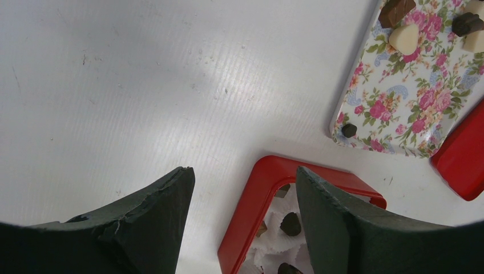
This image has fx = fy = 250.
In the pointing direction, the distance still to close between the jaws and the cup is fifty millimetres.
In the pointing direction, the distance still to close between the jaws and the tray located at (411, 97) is one hundred eighty-three millimetres.
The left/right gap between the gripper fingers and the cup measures sixty-four millimetres right.
